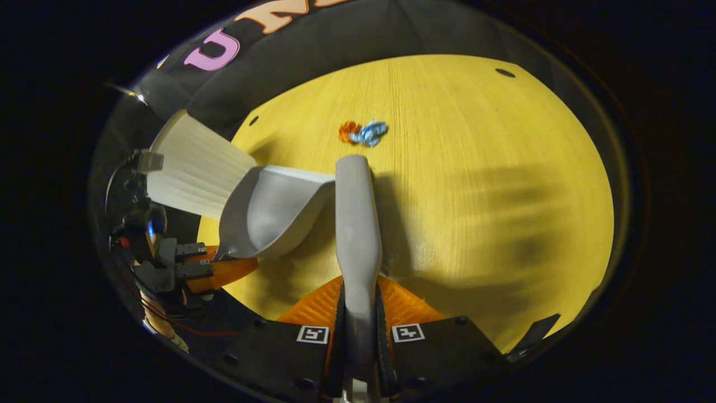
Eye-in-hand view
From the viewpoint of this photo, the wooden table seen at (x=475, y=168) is 17.3 centimeters away.
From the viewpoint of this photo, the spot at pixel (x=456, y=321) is 6.9 centimeters away.
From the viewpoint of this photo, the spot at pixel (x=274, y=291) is 25.1 centimeters away.
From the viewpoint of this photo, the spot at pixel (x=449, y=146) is 19.2 centimeters away.
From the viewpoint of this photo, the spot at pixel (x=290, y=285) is 23.9 centimeters away.
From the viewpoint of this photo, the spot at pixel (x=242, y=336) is 5.7 centimeters away.
